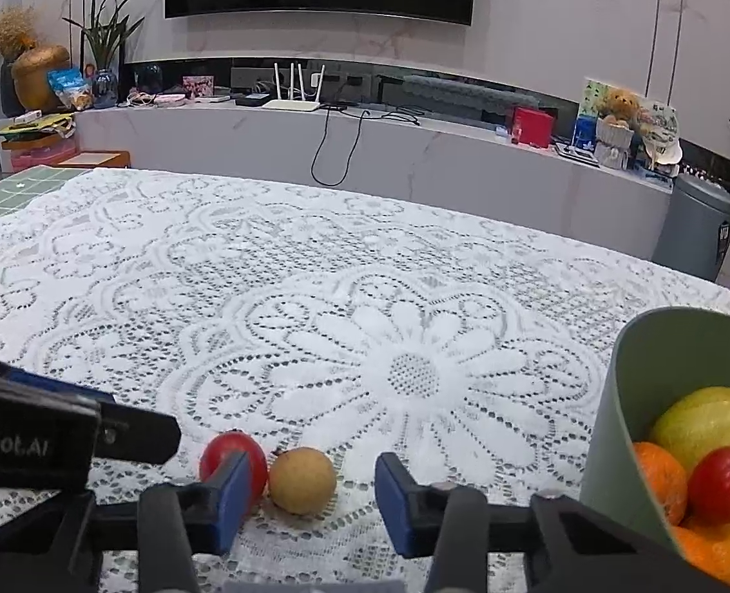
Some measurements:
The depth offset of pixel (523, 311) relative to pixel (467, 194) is -128.4 centimetres.
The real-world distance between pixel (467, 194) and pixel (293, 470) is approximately 155.6 centimetres.
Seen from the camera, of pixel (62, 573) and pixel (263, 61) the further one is pixel (263, 61).
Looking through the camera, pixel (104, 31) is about 173.6 centimetres away.
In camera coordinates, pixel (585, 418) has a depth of 24.0 centimetres.
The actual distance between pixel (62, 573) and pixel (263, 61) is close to 204.8 centimetres.
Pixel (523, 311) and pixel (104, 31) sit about 226.6 centimetres from each other.
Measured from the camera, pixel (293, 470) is 16.6 centimetres away.
